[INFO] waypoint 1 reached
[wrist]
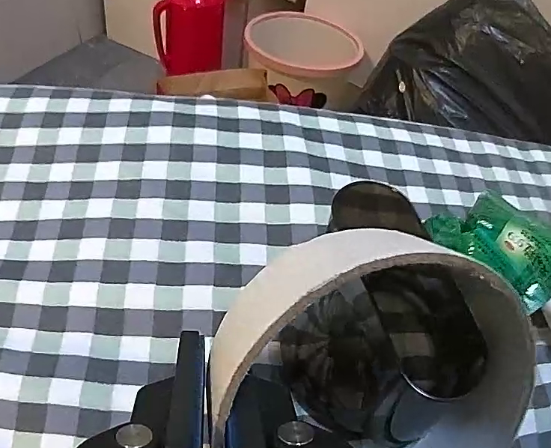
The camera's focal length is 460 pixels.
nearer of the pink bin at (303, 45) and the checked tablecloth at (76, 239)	the checked tablecloth
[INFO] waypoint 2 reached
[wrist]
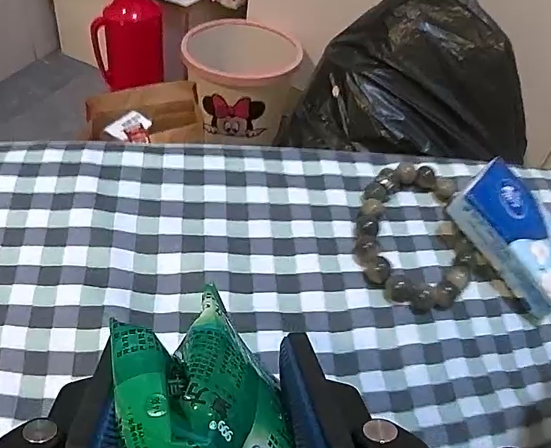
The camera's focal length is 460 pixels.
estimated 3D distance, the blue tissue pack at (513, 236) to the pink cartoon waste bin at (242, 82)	67.2 cm
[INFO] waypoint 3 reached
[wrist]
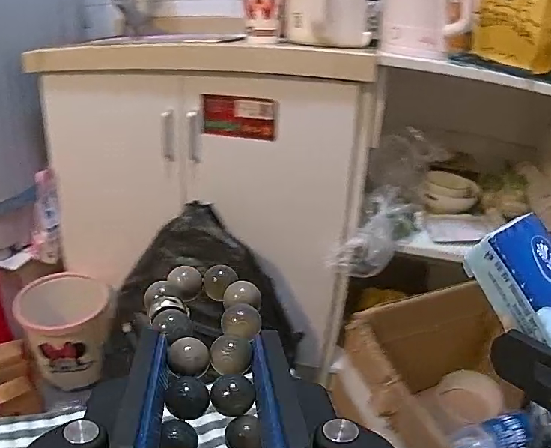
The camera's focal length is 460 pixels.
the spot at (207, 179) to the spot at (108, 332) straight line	43.1 cm
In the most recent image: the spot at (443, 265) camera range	125.5 cm
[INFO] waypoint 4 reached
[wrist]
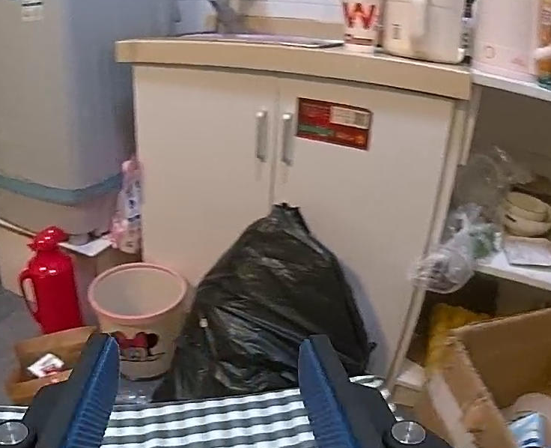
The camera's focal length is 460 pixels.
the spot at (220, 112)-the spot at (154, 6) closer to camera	the spot at (220, 112)
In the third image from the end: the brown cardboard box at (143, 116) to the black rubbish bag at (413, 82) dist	41.6 cm
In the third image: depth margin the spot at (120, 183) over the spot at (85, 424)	88.5 cm
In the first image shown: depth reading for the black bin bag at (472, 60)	66.7 cm
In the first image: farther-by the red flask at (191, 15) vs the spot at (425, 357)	68.0 cm
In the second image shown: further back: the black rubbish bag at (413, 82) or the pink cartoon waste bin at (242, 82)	the pink cartoon waste bin
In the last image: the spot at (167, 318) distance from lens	100.9 cm
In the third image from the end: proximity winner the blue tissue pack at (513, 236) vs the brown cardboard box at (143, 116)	the blue tissue pack
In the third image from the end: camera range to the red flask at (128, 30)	78.7 cm
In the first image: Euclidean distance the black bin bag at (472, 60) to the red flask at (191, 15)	50.8 cm
